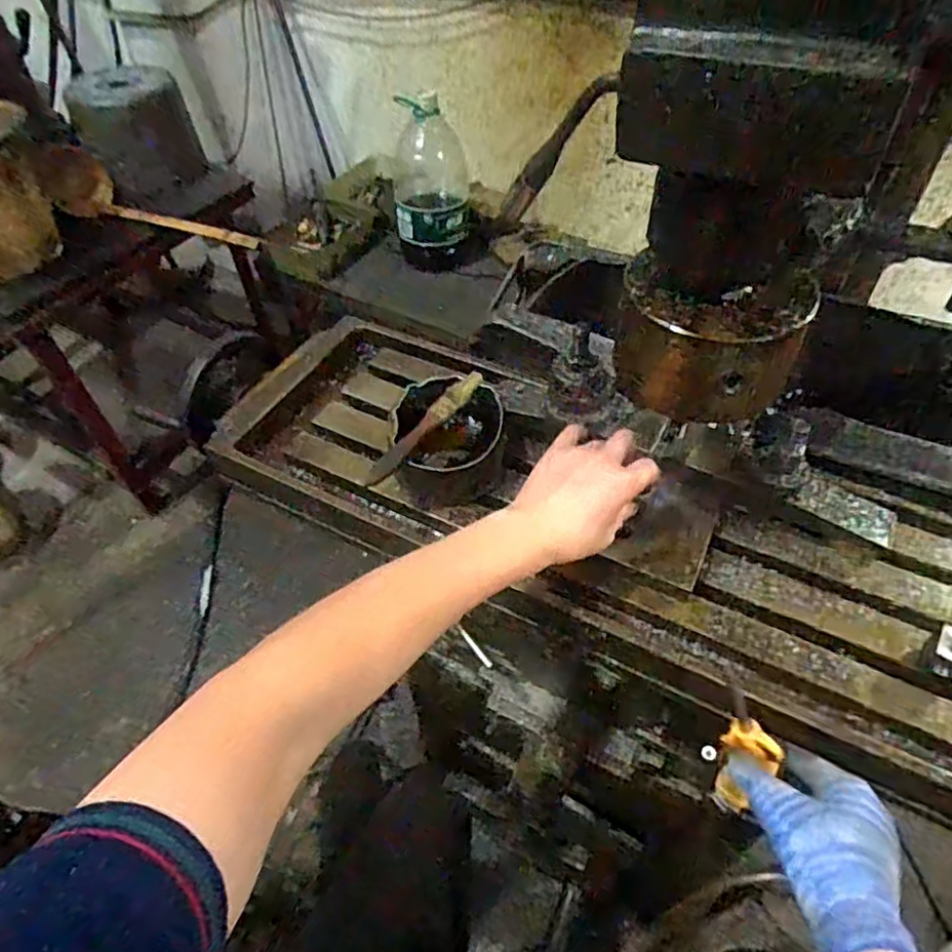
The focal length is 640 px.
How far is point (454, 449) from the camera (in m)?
0.566
